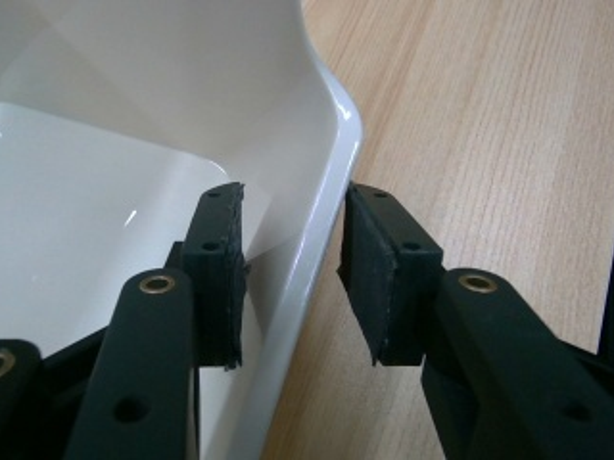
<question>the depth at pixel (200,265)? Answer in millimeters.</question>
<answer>around 76mm</answer>
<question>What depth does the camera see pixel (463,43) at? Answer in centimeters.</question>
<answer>around 17.9cm</answer>
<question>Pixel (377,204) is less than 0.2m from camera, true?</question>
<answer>yes</answer>
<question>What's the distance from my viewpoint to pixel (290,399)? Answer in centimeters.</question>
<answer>around 13.0cm</answer>
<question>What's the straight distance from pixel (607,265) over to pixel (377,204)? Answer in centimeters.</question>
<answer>around 9.6cm</answer>
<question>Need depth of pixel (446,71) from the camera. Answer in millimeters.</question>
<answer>around 174mm</answer>
